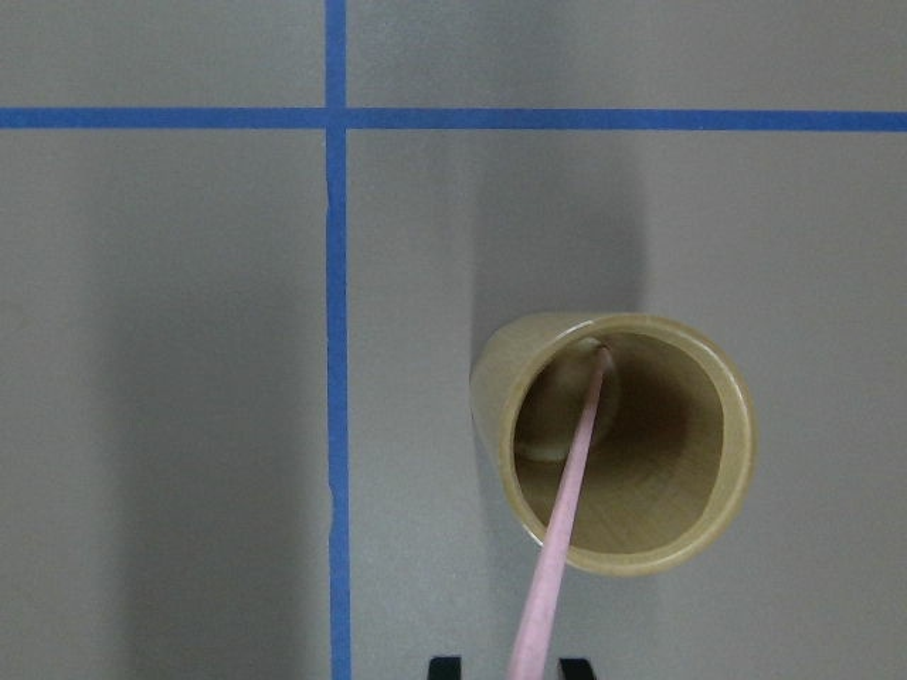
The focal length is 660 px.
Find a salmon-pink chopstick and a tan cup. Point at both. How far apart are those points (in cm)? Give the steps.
Salmon-pink chopstick: at (563, 536), depth ~ 19.7 cm
Tan cup: at (496, 411), depth ~ 21.1 cm
Difference across the image ~ 4.1 cm
Depth difference = 21.1 - 19.7 = 1.4 cm
Total distance = sqrt(difference across the image**2 + depth difference**2) = sqrt(4.1**2 + 1.4**2) = 4.3 cm
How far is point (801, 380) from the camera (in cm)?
33.0
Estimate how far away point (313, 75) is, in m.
0.32
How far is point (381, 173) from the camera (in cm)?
32.0
